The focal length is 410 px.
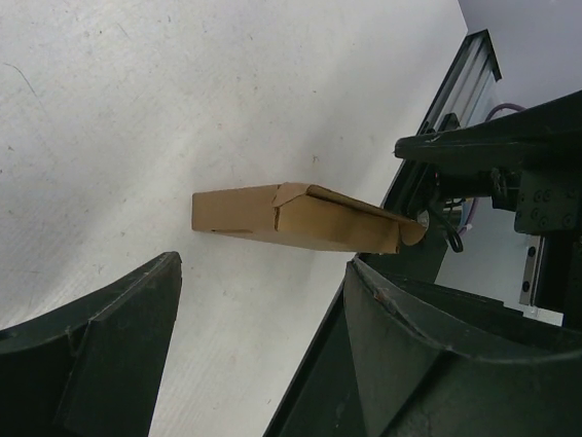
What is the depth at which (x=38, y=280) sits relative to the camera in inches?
8.15

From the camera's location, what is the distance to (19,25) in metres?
0.20

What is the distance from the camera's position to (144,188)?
0.823ft

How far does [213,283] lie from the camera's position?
0.942ft

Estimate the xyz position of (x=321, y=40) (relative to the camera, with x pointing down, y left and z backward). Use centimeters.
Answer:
(-16.6, -2.8, -37.7)

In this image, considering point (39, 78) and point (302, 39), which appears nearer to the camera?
point (39, 78)

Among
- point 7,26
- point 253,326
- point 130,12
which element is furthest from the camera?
point 253,326

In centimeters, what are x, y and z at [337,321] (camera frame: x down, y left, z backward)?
(9.9, -4.5, -39.0)

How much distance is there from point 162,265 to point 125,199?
132mm

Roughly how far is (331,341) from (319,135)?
193 mm

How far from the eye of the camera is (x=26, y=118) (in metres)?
0.20

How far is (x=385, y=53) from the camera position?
17.89 inches

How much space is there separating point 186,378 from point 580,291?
23.1 cm

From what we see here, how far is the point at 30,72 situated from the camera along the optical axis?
20.6cm

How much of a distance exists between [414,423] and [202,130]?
0.807ft

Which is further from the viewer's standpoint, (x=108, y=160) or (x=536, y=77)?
(x=536, y=77)

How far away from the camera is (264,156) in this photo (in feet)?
1.06

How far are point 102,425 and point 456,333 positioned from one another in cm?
7.6

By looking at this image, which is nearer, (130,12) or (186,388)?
(130,12)

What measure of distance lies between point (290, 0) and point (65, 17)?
0.644 feet

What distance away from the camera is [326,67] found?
0.38 m

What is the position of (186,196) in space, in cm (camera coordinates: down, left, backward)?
(-1.5, 7.1, -27.2)

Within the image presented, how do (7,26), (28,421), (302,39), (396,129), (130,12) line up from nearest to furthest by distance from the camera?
1. (28,421)
2. (7,26)
3. (130,12)
4. (302,39)
5. (396,129)
